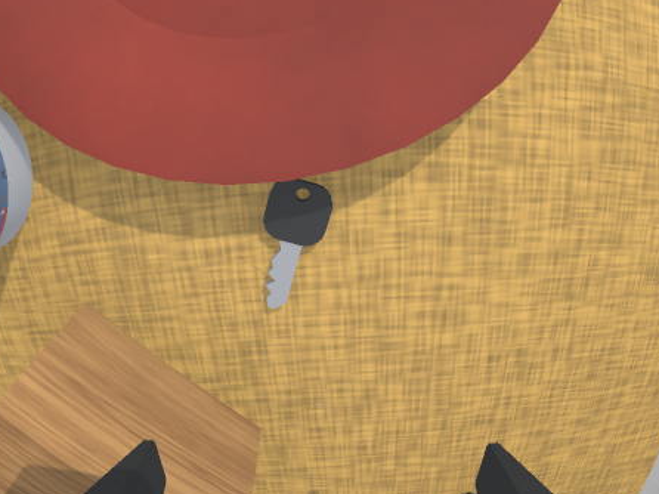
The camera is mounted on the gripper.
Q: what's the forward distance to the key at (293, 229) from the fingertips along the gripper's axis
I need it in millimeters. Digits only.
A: 57
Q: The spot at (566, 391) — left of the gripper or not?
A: no
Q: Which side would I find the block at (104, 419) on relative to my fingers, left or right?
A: left
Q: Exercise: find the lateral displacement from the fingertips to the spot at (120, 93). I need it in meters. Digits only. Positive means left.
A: 0.055
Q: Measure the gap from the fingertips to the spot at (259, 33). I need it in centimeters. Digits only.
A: 11.4
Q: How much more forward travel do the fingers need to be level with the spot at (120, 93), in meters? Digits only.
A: 0.049
